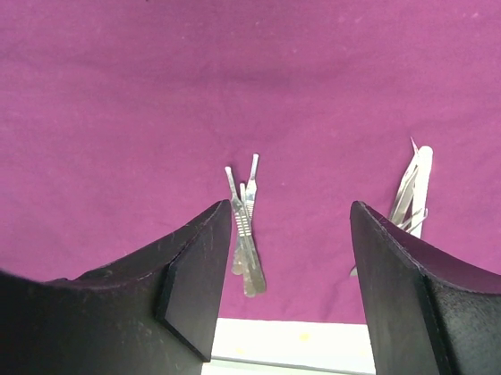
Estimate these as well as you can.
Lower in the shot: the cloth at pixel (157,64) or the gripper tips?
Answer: the gripper tips
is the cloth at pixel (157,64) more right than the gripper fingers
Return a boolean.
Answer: false
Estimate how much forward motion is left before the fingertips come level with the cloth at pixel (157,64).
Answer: 132 millimetres
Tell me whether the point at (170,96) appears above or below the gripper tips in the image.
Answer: above
